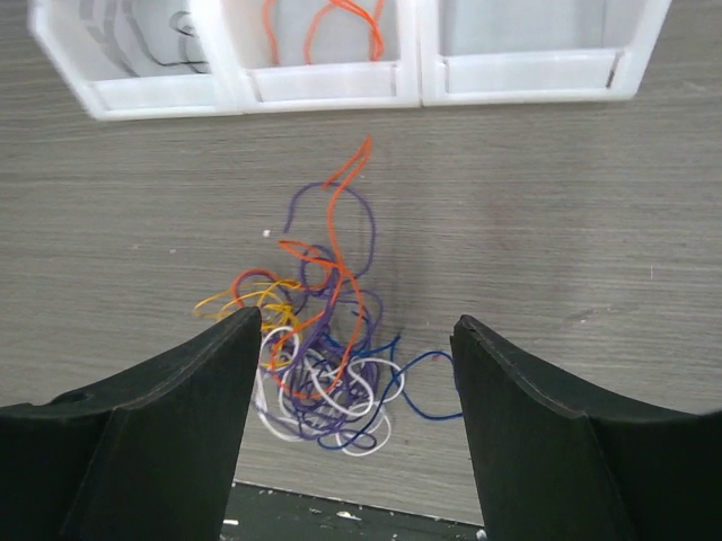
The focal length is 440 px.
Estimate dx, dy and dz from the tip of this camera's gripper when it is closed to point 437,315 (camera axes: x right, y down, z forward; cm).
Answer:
(5.3, 1.3, 15.1)

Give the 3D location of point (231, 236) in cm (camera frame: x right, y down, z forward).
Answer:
(-9.9, -2.6, 33.3)

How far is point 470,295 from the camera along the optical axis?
0.968 feet

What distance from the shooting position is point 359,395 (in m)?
0.29

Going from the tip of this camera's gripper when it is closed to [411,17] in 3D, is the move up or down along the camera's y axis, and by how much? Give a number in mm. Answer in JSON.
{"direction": "up", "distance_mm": 152}

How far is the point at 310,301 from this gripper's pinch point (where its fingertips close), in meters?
0.17

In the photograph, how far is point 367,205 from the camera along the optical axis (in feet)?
1.02

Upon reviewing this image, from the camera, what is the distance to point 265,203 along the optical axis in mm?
327

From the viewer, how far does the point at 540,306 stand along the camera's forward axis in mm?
285

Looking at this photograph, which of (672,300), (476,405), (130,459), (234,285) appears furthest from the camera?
(234,285)

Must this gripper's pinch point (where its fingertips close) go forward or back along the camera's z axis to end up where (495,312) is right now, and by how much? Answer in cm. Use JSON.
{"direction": "forward", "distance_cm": 14.2}

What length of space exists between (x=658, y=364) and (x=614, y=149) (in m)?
0.14

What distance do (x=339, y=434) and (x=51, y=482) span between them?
0.903 feet

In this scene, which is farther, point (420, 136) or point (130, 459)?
point (420, 136)

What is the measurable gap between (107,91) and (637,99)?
1.152ft

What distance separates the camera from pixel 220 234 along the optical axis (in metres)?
0.34

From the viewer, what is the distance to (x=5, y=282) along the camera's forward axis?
0.38m

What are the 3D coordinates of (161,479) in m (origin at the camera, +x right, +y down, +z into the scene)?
(-0.036, 0.038, 0.079)

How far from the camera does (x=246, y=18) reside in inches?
10.84

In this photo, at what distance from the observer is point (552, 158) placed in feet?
0.93

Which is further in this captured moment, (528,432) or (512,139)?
(512,139)

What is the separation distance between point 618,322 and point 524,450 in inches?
9.02

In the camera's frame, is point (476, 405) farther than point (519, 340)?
No

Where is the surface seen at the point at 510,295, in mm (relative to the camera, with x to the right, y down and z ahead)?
(97, 17, 289)

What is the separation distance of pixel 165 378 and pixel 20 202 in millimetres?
393

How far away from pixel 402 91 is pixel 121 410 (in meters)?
0.24

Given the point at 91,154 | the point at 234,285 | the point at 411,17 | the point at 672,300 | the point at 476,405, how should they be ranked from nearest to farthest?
the point at 476,405
the point at 411,17
the point at 672,300
the point at 234,285
the point at 91,154
